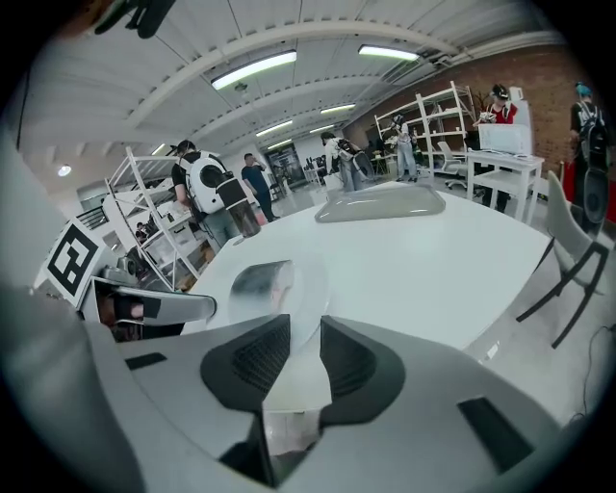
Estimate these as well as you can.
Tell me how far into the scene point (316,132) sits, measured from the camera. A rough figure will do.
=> Approx. 5.0 m.
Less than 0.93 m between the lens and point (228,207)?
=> Yes.
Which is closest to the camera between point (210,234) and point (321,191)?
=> Point (210,234).
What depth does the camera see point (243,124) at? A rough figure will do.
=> Approx. 3.3 m.
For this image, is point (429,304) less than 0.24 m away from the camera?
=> Yes.
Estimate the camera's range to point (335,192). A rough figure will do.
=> Approx. 2.6 m.
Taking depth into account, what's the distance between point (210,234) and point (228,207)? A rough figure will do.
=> Approx. 1.0 m.
